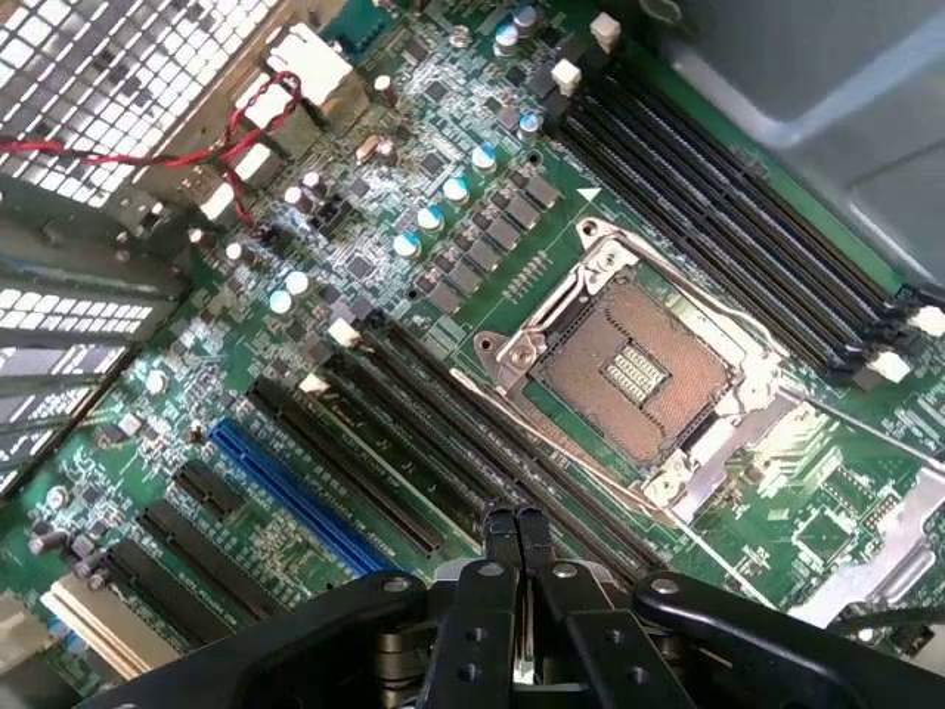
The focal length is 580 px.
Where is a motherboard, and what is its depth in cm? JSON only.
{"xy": [526, 279], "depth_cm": 21.1}
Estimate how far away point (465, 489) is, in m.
0.213
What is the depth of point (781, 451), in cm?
20.9
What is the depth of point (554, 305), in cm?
21.0
